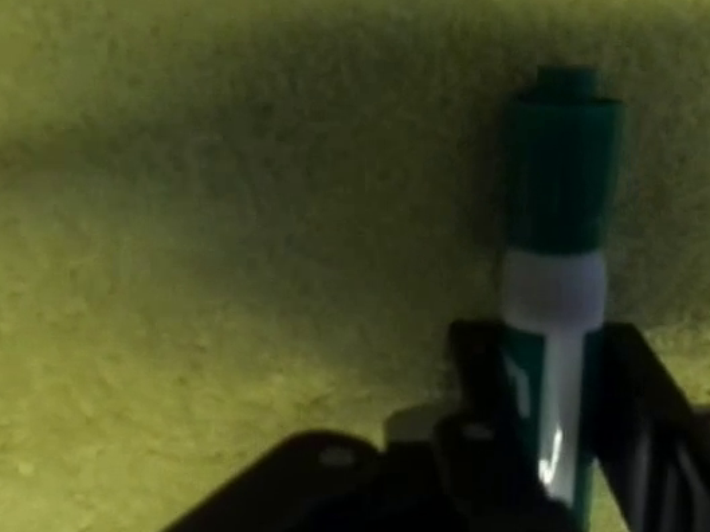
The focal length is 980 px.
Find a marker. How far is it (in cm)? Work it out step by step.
Location: (564, 121)
Endpoints: (503, 290), (604, 297)
Size in the image = √((604 - 503)² + (297 - 290)²) = 101 px
Actual size ≈ 1.6 cm
Distance = focal length · actual size / size in the image = 980 · 1.6 / 101 = 15.5 cm
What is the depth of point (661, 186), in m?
0.168
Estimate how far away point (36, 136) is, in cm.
14.7
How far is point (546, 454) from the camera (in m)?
0.162
